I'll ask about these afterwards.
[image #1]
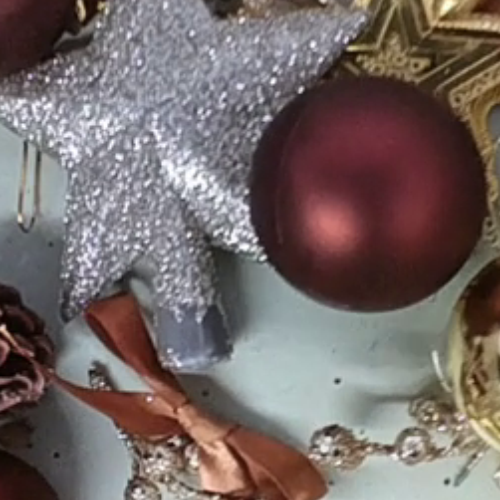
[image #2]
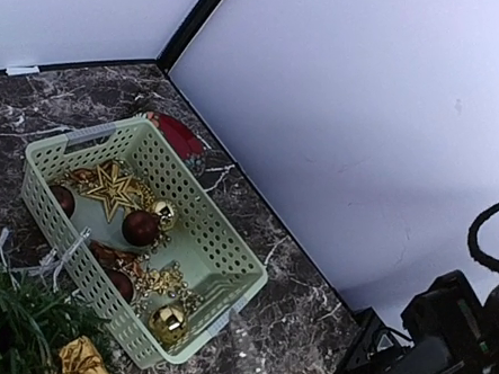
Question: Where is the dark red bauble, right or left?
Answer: left

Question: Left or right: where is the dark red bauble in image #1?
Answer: right

